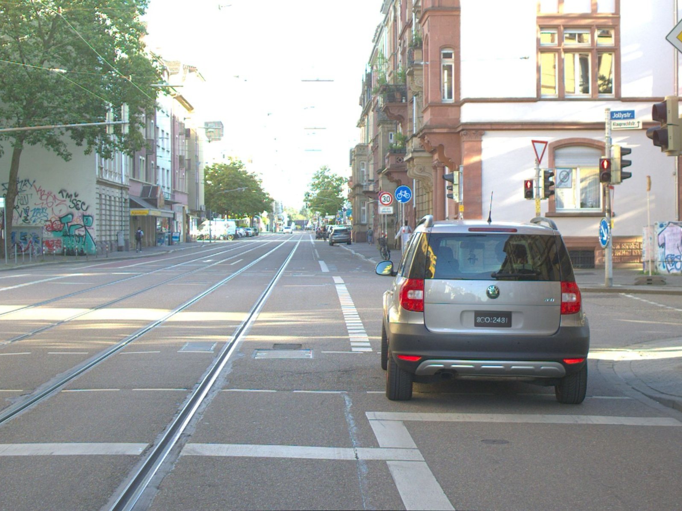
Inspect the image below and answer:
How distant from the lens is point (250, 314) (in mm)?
25634

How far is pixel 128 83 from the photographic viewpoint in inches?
3053

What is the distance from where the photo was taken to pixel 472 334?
487 inches

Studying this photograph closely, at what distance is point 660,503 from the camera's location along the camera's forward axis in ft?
28.1

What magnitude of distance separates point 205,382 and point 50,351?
450cm

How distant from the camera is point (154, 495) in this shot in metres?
8.67

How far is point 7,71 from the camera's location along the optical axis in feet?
244

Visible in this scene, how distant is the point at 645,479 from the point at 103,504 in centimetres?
360

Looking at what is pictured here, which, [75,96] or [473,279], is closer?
[473,279]

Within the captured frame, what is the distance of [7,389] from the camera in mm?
14275

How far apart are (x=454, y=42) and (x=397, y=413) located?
38.4 m

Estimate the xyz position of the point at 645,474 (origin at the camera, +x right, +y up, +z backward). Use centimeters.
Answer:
(201, -144, -964)

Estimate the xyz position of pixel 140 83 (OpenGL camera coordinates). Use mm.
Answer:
(-10428, 8895, -75812)

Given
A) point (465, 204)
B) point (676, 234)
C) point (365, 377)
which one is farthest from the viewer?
point (465, 204)

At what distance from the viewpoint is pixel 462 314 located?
1241cm

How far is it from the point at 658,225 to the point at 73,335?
2708cm

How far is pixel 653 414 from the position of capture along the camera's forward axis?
507 inches

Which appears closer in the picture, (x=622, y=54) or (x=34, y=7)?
(x=622, y=54)

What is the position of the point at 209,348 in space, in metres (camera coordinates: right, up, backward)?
(-1.67, -1.18, -18.58)

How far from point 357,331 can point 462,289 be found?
8637 millimetres

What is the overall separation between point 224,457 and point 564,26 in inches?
1593

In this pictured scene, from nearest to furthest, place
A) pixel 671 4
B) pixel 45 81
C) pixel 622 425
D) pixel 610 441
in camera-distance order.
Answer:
pixel 610 441 → pixel 622 425 → pixel 671 4 → pixel 45 81
